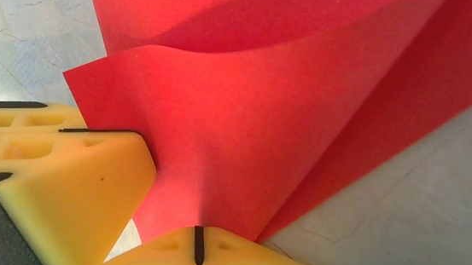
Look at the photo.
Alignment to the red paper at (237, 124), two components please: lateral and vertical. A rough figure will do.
1 cm to the right, 4 cm up

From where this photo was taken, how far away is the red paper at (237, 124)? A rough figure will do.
7 cm

